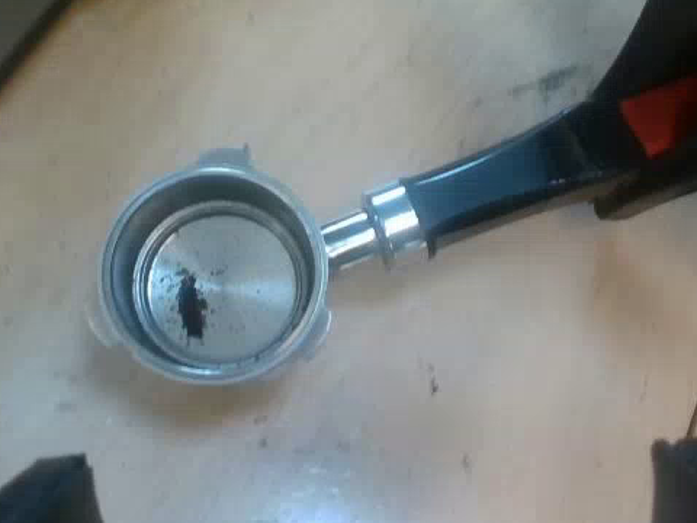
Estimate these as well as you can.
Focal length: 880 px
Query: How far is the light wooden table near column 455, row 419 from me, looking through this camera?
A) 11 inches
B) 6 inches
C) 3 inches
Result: A
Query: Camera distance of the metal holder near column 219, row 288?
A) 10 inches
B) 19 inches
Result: A
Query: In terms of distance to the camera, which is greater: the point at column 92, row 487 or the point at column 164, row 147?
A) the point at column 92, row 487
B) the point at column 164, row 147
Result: B
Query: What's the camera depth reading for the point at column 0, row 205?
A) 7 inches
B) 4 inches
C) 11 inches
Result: C
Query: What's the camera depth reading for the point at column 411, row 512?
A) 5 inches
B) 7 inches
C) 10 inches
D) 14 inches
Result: C
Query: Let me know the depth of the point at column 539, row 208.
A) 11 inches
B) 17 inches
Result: A
